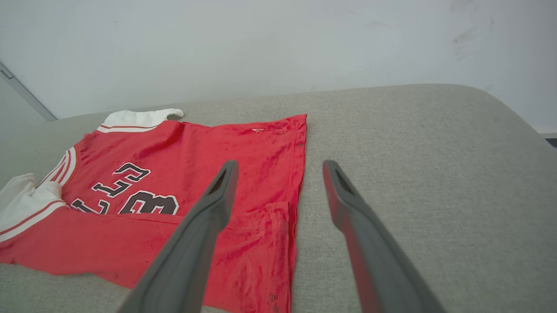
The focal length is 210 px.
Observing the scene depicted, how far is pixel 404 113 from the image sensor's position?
32.9 cm

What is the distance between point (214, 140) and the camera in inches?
12.77

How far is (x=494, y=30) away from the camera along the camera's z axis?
455 mm

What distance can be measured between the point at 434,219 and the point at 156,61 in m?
0.735

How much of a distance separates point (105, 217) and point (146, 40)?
53.2 centimetres

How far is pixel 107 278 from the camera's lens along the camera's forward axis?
20.5cm

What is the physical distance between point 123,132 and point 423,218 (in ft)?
1.551

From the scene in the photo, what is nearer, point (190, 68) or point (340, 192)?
point (340, 192)

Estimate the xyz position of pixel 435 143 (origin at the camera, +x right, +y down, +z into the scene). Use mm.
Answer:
(207, -14, 273)

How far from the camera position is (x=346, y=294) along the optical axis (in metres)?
0.173

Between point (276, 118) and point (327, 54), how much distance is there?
0.299 metres

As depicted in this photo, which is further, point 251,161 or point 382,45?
point 382,45

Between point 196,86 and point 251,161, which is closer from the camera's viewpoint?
point 251,161

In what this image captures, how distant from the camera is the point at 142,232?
22.8cm

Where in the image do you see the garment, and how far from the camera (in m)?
[182,174], 0.282 m

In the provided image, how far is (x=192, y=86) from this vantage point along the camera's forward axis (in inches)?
26.02

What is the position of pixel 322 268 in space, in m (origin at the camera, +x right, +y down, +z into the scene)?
(0.040, 0.103, 0.188)

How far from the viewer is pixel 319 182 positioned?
0.249m
